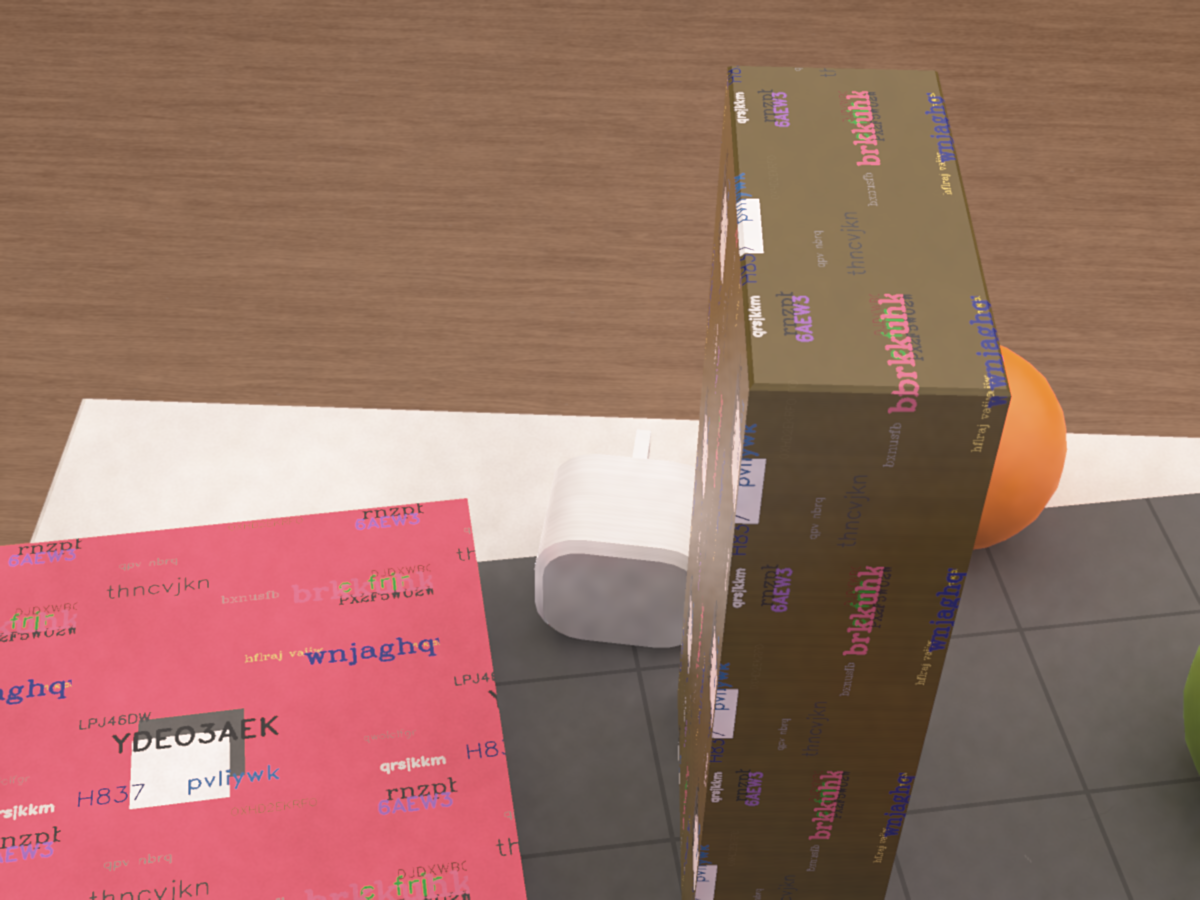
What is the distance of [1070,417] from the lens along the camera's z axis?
5.900ft

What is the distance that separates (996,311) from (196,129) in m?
1.010

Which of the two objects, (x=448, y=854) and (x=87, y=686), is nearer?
(x=448, y=854)

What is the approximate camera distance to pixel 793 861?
34.6 cm

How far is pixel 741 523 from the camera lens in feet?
0.907

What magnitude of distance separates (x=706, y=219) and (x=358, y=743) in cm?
167.4

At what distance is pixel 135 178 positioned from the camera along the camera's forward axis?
207.3 cm

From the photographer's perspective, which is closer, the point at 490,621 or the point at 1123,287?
the point at 490,621

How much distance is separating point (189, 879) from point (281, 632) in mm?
71

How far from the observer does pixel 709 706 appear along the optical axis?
12.85 inches

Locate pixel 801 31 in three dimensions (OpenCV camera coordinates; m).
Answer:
(0.276, -0.573, 2.341)

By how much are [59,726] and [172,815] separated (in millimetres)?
40

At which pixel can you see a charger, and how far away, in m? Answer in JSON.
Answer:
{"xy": [617, 548], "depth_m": 0.439}

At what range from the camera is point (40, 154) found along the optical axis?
2.105 m

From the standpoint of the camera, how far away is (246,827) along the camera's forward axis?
1.273 feet

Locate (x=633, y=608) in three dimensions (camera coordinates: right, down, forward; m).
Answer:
(0.009, 0.042, 0.452)

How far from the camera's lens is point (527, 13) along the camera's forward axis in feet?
7.749
